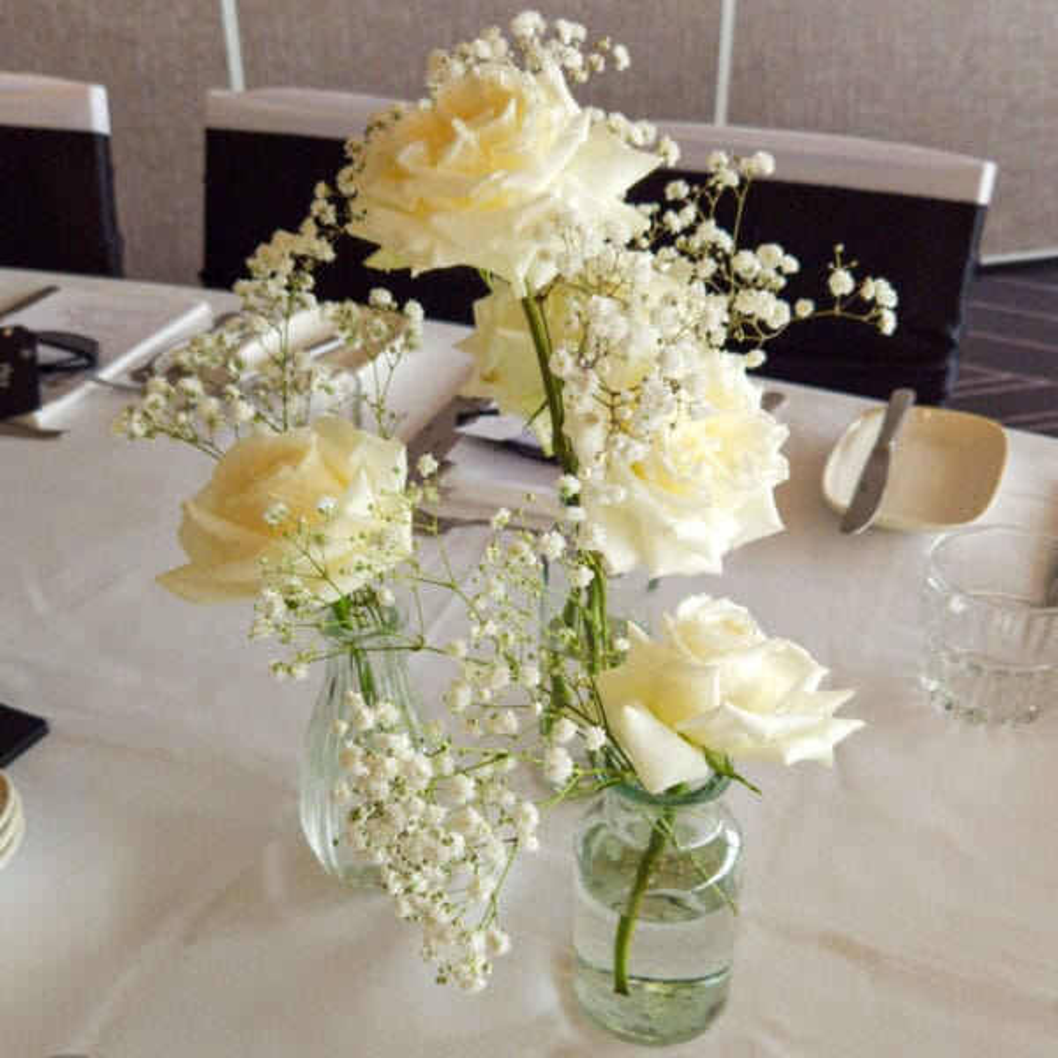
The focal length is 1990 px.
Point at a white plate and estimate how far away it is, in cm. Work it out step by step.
Location: (924, 468)
Edge pixels: (824, 473), (1005, 464)
Size in the image = √((1005 − 824)² + (473 − 464)²) = 181 px
Actual size ≈ 11.6 cm
Depth = focal length × actual size ÷ size in the image = 1990 × 11.6 ÷ 181 = 127.5 cm
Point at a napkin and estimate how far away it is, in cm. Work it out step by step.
Location: (498, 484)
Edge pixels: (441, 471), (558, 498)
Size in the image = √((558 − 441)² + (498 − 471)²) = 120 px
Actual size ≈ 7.4 cm
Depth = focal length × actual size ÷ size in the image = 1990 × 7.4 ÷ 120 = 122.7 cm
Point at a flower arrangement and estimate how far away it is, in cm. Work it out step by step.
Location: (610, 436)
Edge pixels: (476, 986), (526, 13)
Size in the image = √((526 − 476)² + (986 − 13)²) = 974 px
Actual size ≈ 40.5 cm
Depth = focal length × actual size ÷ size in the image = 1990 × 40.5 ÷ 974 = 82.7 cm
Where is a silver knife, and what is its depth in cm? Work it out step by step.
Location: (877, 466)
Edge pixels: (852, 531), (905, 390)
Size in the image = √((905 − 852)² + (531 − 390)²) = 151 px
Actual size ≈ 9.3 cm
Depth = focal length × actual size ÷ size in the image = 1990 × 9.3 ÷ 151 = 122.6 cm
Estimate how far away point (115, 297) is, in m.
1.508
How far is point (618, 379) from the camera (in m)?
0.812
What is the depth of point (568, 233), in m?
0.802
